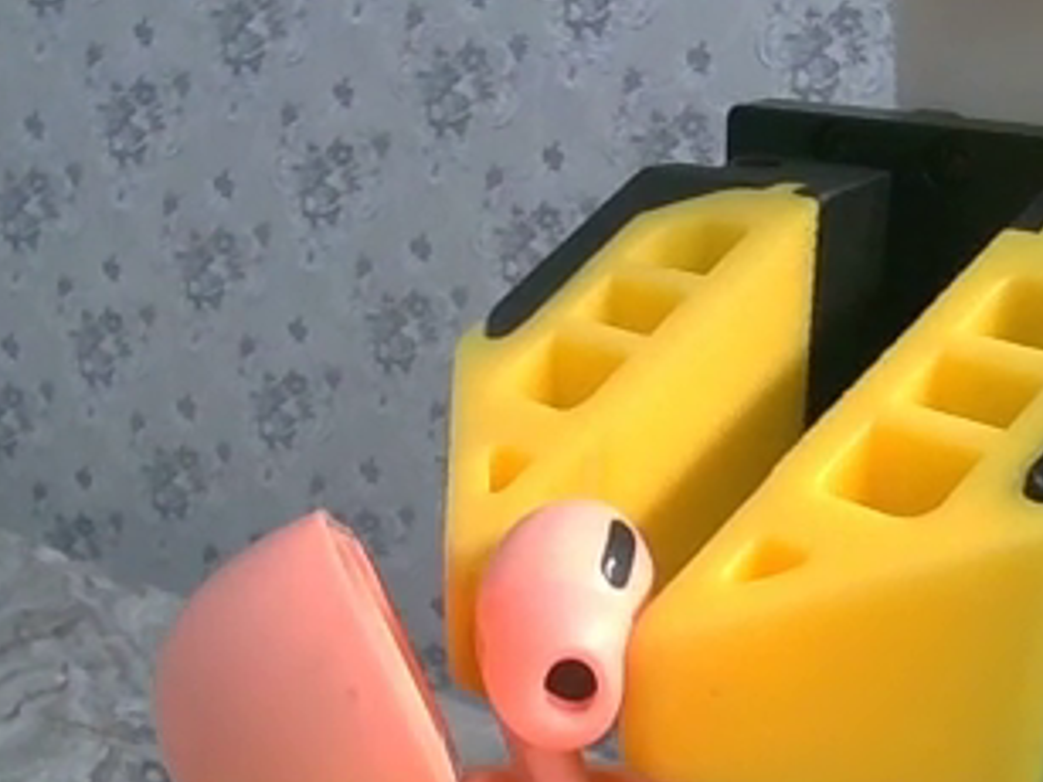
**A vertical line starts at the photo's centre and slides sideways. To cross the lid before reaching a side edge, which way should it slide, right or left?**
left

**Which should a helper touch first if told to work through the objects from left to right in this photo, the seated orange-red earbud at column 565, row 586 or the lid?**
the lid

